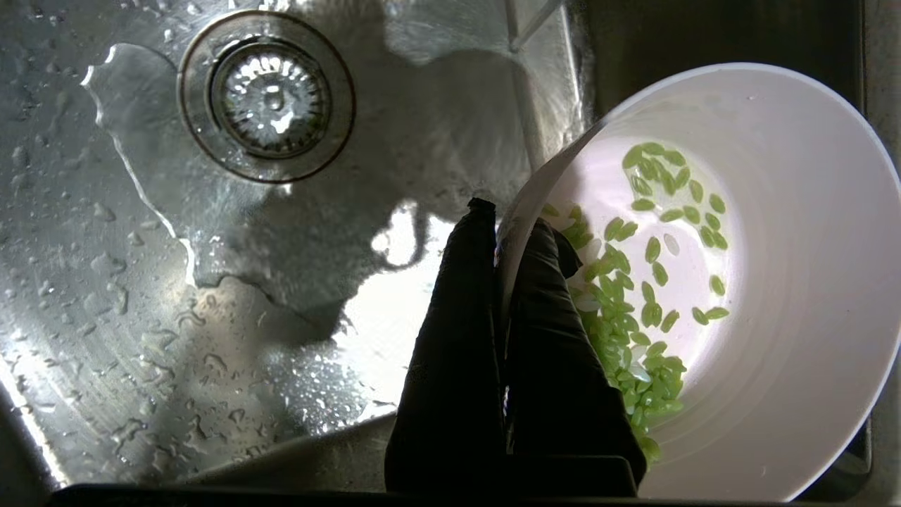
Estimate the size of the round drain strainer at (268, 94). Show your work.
Actual size ≈ 11.0 cm
Endpoints: (209, 154), (324, 39)
Size in the image = sqrt((324 - 209)^2 + (154 - 39)^2) = 163 px
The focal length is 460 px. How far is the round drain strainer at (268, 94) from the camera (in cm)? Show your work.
Distance = focal length * actual size / size in the image = 460 * 11.0 / 163 = 31.0 cm
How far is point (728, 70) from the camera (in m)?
0.113
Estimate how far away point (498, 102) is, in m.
0.346
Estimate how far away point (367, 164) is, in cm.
33.6
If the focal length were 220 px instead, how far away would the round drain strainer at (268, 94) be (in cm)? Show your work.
Distance = focal length * actual size / size in the image = 220 * 11.0 / 163 = 14.8 cm
